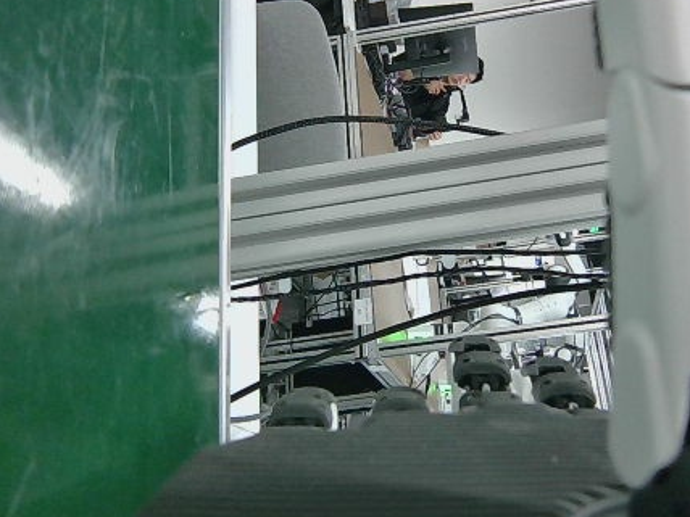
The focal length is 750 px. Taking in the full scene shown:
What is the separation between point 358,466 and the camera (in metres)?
0.099

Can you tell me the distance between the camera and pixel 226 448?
109 mm

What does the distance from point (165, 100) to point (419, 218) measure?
0.671 ft

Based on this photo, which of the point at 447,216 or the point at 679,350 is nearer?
the point at 679,350

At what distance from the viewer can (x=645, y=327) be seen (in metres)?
0.071

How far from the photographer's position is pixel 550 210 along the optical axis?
438 millimetres

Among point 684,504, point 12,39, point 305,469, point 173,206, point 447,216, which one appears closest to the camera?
point 684,504

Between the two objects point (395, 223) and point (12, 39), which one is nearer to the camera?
point (12, 39)

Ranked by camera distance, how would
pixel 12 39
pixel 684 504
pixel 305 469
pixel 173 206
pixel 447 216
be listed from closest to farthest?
pixel 684 504
pixel 305 469
pixel 12 39
pixel 173 206
pixel 447 216

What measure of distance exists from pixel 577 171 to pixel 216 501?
1.260 ft

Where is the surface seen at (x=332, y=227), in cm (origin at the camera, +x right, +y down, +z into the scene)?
(-0.7, -1.9, 46.1)

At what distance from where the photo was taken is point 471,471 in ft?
0.313

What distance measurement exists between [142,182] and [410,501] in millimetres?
190

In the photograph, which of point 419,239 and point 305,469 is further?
point 419,239

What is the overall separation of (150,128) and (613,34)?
0.214 metres

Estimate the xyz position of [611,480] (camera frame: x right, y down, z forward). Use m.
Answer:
(0.032, 0.027, 0.090)

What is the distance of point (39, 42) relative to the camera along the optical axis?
0.667 feet

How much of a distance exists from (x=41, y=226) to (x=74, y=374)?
0.039 meters

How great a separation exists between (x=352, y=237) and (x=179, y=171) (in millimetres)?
182

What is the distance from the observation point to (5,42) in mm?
187

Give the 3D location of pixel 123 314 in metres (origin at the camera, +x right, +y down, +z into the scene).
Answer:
(-0.065, 0.017, 0.231)

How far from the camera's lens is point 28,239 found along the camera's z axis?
18.7 centimetres

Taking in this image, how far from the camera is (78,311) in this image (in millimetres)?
206
